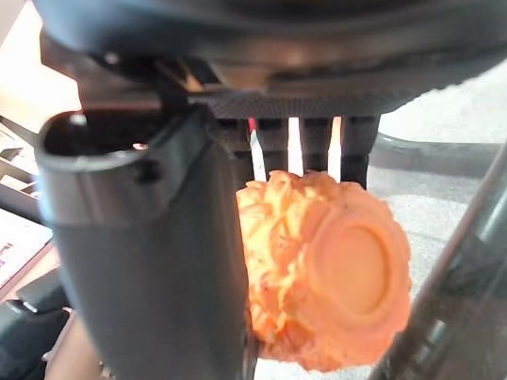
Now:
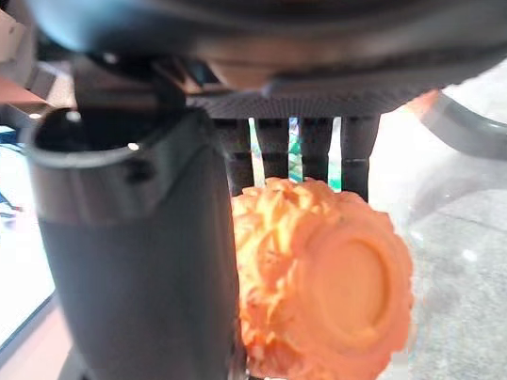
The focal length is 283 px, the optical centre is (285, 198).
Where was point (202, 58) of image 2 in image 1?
on the gripper
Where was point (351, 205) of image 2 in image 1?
moved
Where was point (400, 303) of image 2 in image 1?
moved
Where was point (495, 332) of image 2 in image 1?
hidden
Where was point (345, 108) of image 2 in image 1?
on the gripper
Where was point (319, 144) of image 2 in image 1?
on the gripper
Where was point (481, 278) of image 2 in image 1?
hidden
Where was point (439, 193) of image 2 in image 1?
hidden
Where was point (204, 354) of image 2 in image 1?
on the gripper
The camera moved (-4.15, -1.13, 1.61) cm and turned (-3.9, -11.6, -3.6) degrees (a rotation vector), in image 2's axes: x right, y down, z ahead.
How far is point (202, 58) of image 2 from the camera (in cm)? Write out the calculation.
Match in image 1: it moves with the camera, so can't triangulate
Depth ≈ 5.2 cm
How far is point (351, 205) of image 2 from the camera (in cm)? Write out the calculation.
Match in image 1: it moved, so can't triangulate
Depth ≈ 10.7 cm
